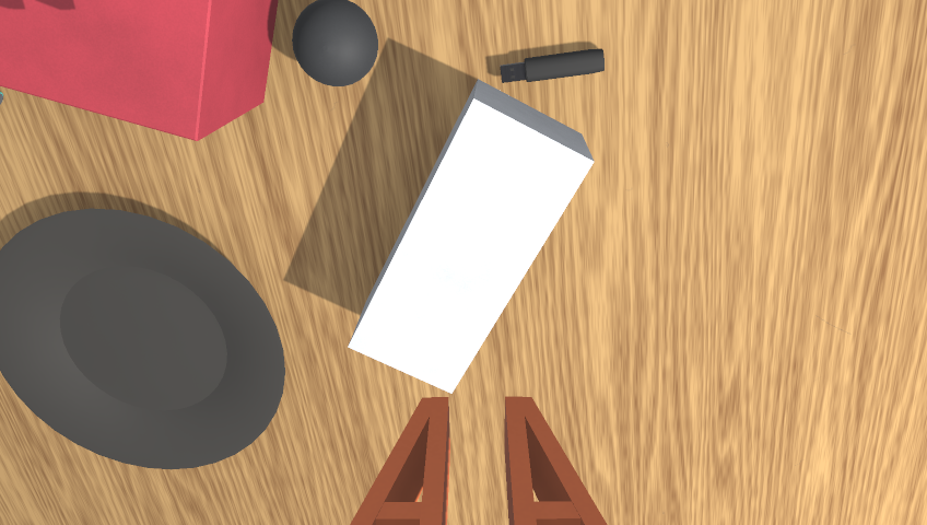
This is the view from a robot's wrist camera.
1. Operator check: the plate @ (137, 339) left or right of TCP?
Left.
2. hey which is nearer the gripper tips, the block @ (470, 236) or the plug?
The block.
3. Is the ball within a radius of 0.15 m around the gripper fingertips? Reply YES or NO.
NO.
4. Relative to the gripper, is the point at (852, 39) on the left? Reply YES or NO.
NO.
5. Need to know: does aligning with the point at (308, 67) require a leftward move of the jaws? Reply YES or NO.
YES.
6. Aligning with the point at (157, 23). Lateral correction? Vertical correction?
0.120 m left; 0.052 m up.
